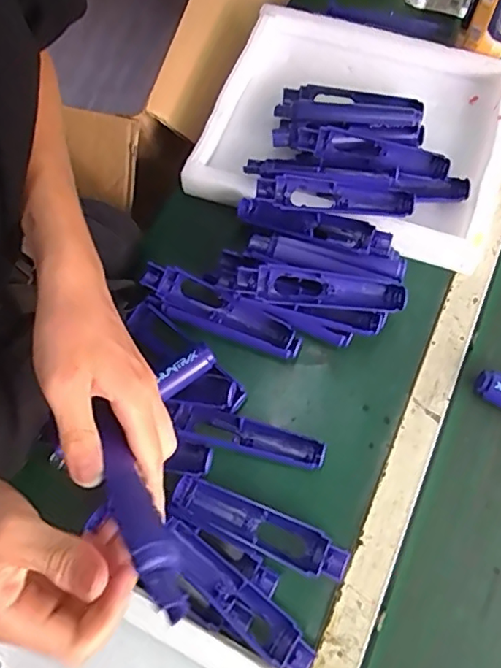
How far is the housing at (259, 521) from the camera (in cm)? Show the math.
Edge pixels: (173, 490), (346, 568)
Physical size ≈ 18.3 cm
Size in the image = √((346 - 173)² + (568 - 490)²) = 190 px
Focal length ≈ 560 px
Depth = focal length · physical size / size in the image = 560 · 18.3 / 190 = 53.9 cm
